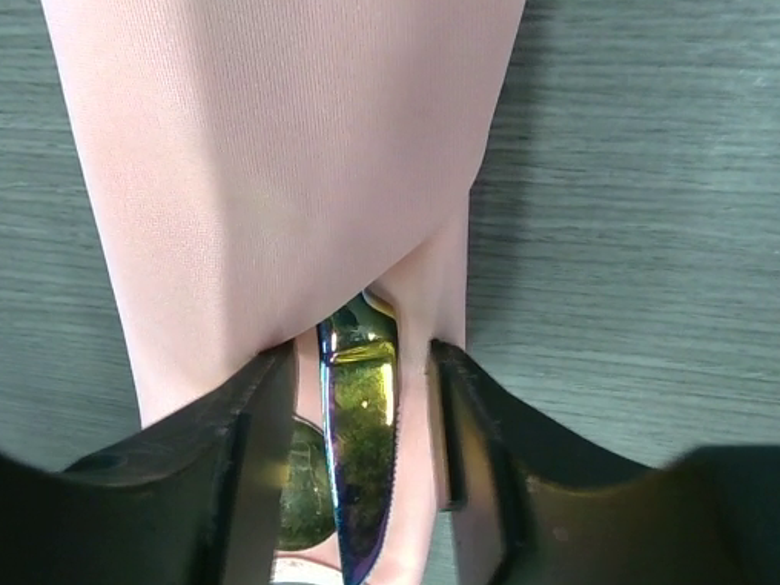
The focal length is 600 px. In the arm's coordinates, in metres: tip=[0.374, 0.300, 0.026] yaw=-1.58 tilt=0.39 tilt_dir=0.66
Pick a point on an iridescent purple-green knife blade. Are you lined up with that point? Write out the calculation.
Iridescent purple-green knife blade: pixel (360, 337)
Where the gripper would land: (362, 359)
Error right in the picture: about 0.001 m
Error up in the picture: about 0.012 m
Picture right, in the arm's axes = (cos(yaw), sin(yaw)) = (cos(-1.58), sin(-1.58)) = (-0.009, -1.000)
Picture up, in the arm's axes = (-sin(yaw), cos(yaw)) = (1.000, -0.009)
Move = error right * picture right + error up * picture up = 0.001 * (-0.009, -1.000) + 0.012 * (1.000, -0.009) = (0.012, -0.001) m
Target = tip + move = (0.374, 0.300) + (0.012, -0.001) = (0.386, 0.299) m
Distance to move = sqrt(0.012^2 + (-0.001)^2) = 0.012 m
Lined up (within 0.02 m)? 0.012 < 0.02, so yes
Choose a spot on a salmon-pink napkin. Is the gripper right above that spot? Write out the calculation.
Salmon-pink napkin: pixel (281, 83)
Where the gripper would land: (362, 359)
Error right in the picture: about -0.014 m
Error up in the picture: about 0.067 m
Picture right, in the arm's axes = (cos(yaw), sin(yaw)) = (cos(-1.58), sin(-1.58)) = (-0.009, -1.000)
Picture up, in the arm's axes = (-sin(yaw), cos(yaw)) = (1.000, -0.009)
Move = error right * picture right + error up * picture up = -0.014 * (-0.009, -1.000) + 0.067 * (1.000, -0.009) = (0.067, 0.013) m
Target = tip + move = (0.374, 0.300) + (0.067, 0.013) = (0.441, 0.313) m
Distance to move = sqrt(0.067^2 + 0.013^2) = 0.068 m
Lined up (within 0.02 m)? 0.068 >= 0.02, so no
